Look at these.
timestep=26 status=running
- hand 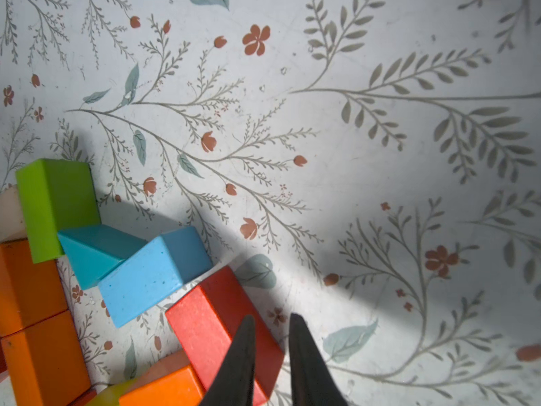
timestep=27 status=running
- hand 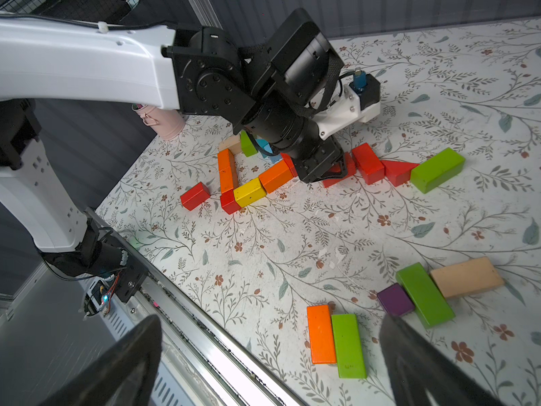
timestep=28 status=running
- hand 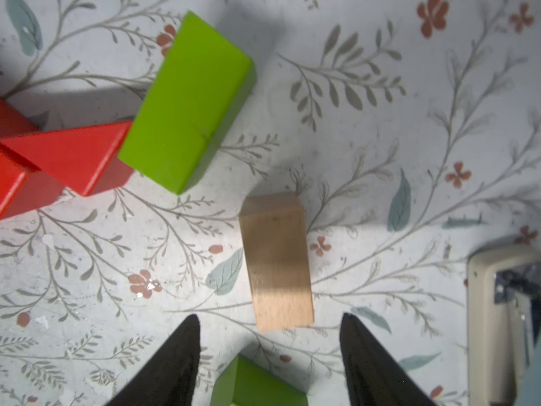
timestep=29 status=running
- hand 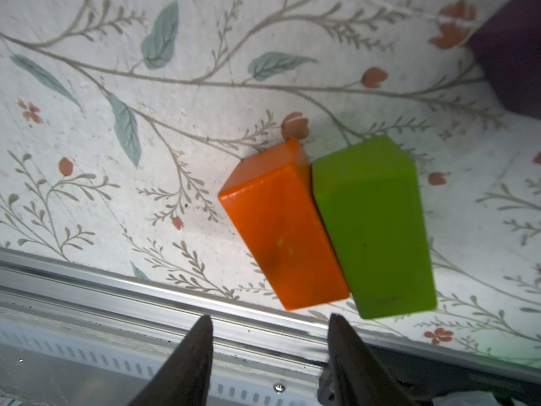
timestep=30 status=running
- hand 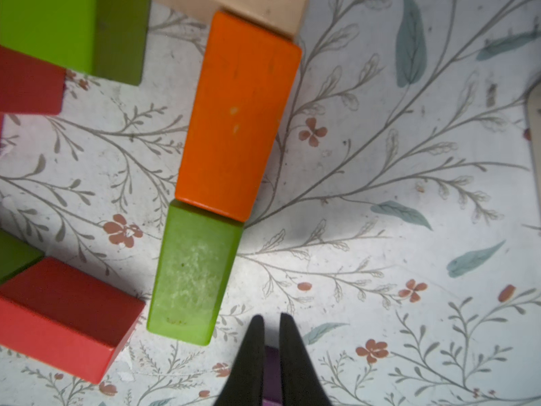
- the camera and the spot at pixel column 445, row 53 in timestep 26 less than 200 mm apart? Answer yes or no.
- yes
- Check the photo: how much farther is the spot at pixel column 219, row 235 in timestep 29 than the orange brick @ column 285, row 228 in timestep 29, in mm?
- 46 mm
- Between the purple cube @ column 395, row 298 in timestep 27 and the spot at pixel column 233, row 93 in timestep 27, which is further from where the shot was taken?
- the purple cube @ column 395, row 298 in timestep 27
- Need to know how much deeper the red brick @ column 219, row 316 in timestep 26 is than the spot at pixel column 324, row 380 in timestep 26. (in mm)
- 50 mm
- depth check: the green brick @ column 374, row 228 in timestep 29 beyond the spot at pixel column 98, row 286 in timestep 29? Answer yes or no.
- no
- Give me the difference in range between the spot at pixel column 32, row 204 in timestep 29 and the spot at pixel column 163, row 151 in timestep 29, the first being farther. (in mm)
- 29 mm
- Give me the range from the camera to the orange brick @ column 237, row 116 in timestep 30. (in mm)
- 77 mm
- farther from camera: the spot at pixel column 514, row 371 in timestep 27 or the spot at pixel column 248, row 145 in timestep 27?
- the spot at pixel column 248, row 145 in timestep 27
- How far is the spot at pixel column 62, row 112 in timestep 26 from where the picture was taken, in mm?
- 183 mm
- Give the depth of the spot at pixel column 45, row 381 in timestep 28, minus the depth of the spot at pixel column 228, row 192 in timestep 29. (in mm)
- 80 mm
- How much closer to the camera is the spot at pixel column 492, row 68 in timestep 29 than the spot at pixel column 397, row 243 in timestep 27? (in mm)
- 253 mm
